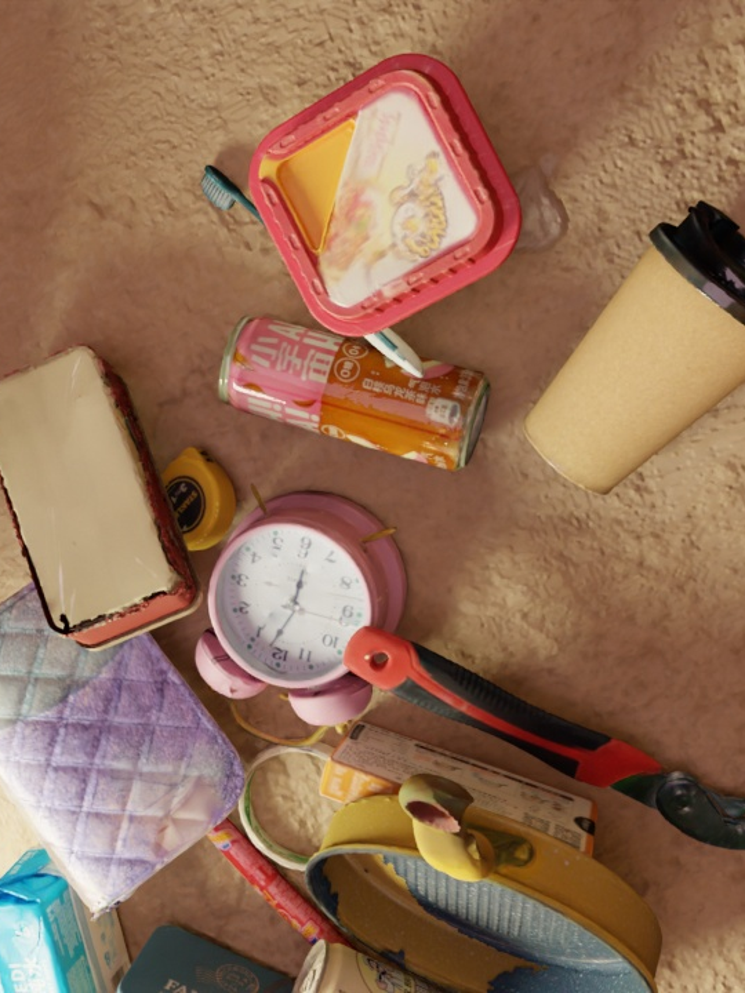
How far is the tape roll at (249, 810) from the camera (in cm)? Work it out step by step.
Opposite edges: (309, 745), (284, 869)
Actual size ≈ 8.1 cm
Apparent size = sqrt((309 - 284)^2 + (869 - 745)^2) = 126 px
Focal length ≈ 1270 px
Distance = focal length * actual size / apparent size = 1270 * 8.1 / 126 = 81.6 cm
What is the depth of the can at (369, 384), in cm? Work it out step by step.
Opposite edges: (222, 355), (482, 427)
Actual size ≈ 15.5 cm
Apparent size = sqrt((482 - 222)^2 + (427 - 355)^2) = 270 px
Distance = focal length * actual size / apparent size = 1270 * 15.5 / 270 = 72.9 cm
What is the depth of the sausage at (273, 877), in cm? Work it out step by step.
Opposite edges: (216, 825), (331, 943)
Actual size ≈ 10.7 cm
Apparent size = sqrt((331 - 216)^2 + (943 - 825)^2) = 165 px
Distance = focal length * actual size / apparent size = 1270 * 10.7 / 165 = 82.4 cm
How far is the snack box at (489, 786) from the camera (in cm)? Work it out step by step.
Opposite edges: (327, 762), (595, 818)
Actual size ≈ 16.0 cm
Apparent size = sqrt((595 - 327)^2 + (818 - 762)^2) = 274 px
Distance = focal length * actual size / apparent size = 1270 * 16.0 / 274 = 74.2 cm
